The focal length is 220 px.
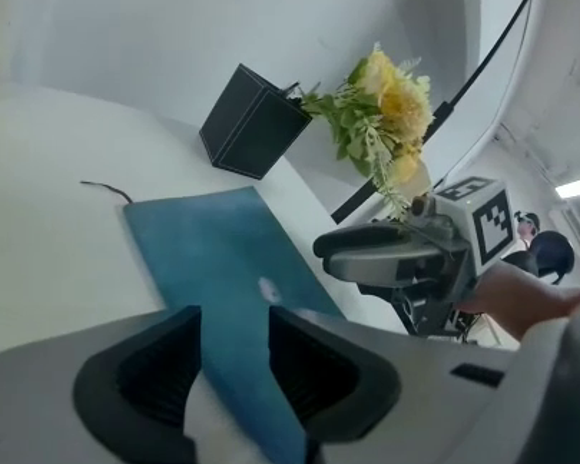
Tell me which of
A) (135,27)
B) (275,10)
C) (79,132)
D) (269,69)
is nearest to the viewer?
(79,132)

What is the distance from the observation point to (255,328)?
0.507 feet

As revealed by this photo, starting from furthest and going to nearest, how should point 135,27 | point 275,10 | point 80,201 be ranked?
point 275,10
point 135,27
point 80,201

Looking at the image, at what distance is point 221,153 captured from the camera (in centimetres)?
24.5

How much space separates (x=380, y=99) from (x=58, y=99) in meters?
0.364

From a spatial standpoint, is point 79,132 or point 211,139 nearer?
point 79,132

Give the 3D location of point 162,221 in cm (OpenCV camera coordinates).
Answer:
(-9.9, -0.7, 14.9)

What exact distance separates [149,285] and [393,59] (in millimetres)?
1005

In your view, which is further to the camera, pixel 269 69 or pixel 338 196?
pixel 338 196

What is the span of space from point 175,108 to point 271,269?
1.467 feet

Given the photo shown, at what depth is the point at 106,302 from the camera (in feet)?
0.304

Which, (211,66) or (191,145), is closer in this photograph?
(191,145)

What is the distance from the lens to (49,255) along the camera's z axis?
7.7 cm

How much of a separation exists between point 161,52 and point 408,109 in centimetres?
43.7

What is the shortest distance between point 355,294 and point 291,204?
0.532 ft

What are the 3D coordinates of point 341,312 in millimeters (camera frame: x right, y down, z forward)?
(61, 93, 250)

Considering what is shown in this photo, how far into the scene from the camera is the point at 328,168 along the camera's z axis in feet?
3.534

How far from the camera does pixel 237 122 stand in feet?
0.740

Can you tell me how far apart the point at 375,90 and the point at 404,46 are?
77.6 cm

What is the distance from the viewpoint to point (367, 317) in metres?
0.289

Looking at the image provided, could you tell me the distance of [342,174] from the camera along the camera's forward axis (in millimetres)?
1239

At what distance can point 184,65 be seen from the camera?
0.332 meters

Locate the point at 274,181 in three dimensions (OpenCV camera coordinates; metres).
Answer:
(-0.024, -0.084, 0.352)
